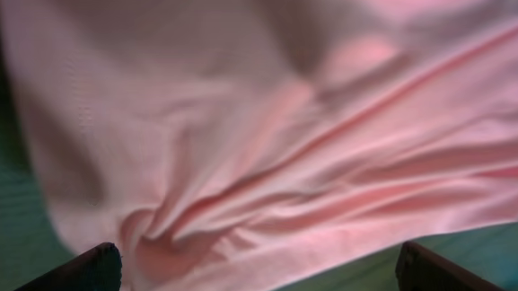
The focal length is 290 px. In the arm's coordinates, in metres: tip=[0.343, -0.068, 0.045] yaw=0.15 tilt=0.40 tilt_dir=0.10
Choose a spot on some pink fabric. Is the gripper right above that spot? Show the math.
Pink fabric: pixel (272, 131)
Going straight down, the gripper lands at: (207, 175)
Error right in the image ~ 0.034 m
Error up in the image ~ 0.017 m
Image right, in the arm's axes = (cos(yaw), sin(yaw)) = (cos(0.15), sin(0.15)) = (0.989, 0.149)
Image up, in the arm's axes = (-sin(yaw), cos(yaw)) = (-0.149, 0.989)
Move = error right * image right + error up * image up = 0.034 * (0.989, 0.149) + 0.017 * (-0.149, 0.989) = (0.031, 0.022) m
Goal = tip + move = (0.343, -0.068) + (0.031, 0.022) = (0.374, -0.046) m
Length of the move = sqrt(0.031**2 + 0.022**2) = 0.038 m
Lined up (within 0.02 m)? 0.038 >= 0.02, so no
